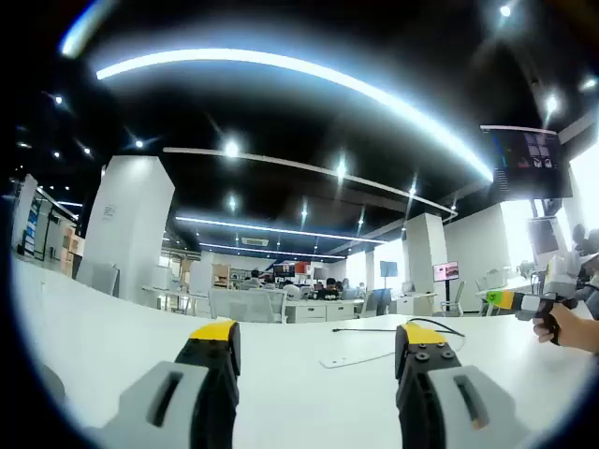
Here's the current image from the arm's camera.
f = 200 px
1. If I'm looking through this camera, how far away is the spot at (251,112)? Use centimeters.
211.2cm
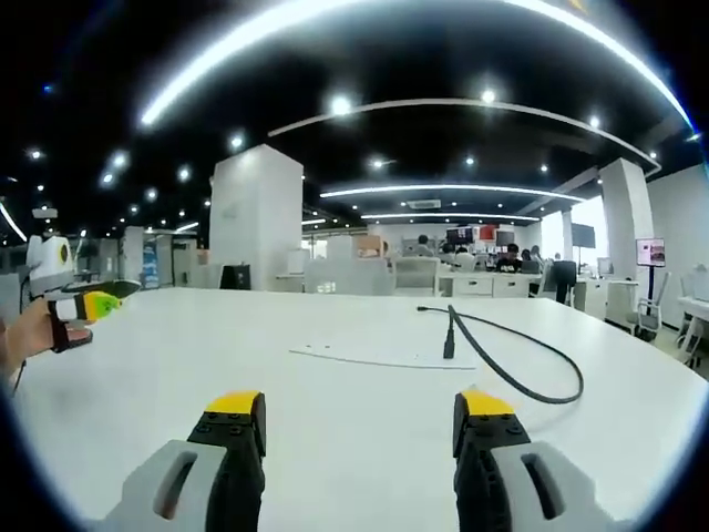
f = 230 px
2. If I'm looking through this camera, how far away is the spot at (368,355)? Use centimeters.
36.3cm
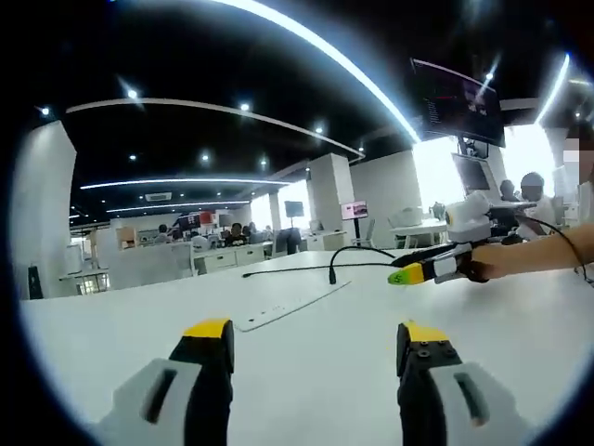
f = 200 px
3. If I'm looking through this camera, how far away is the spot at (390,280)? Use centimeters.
25.0cm
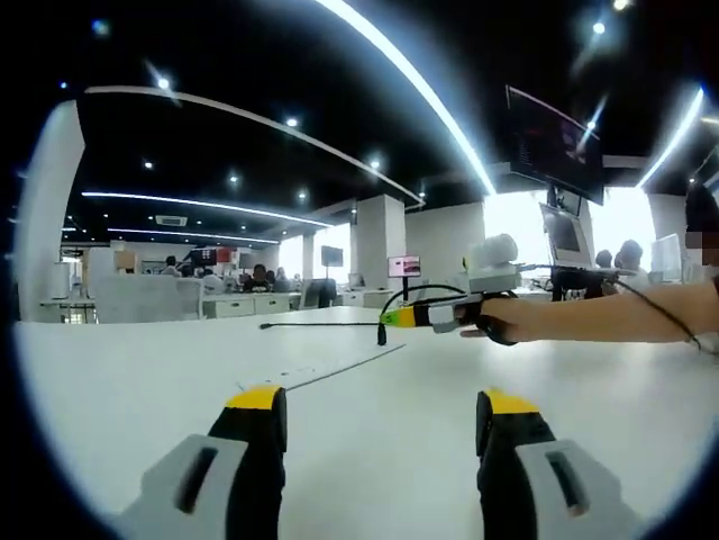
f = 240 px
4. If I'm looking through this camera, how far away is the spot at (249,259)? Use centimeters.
470.7cm
